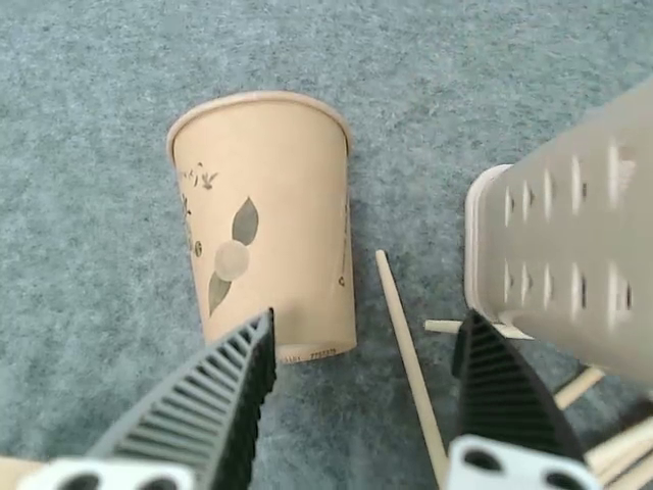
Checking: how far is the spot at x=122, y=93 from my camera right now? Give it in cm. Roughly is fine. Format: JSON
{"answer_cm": 22}
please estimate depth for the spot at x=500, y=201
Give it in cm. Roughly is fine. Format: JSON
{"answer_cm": 17}
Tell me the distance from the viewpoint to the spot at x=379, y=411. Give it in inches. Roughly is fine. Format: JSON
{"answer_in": 8}
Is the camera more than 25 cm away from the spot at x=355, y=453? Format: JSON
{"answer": false}
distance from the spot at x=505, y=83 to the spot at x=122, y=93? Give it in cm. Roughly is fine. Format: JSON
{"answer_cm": 18}
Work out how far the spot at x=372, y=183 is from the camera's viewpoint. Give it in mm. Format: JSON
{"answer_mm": 211}
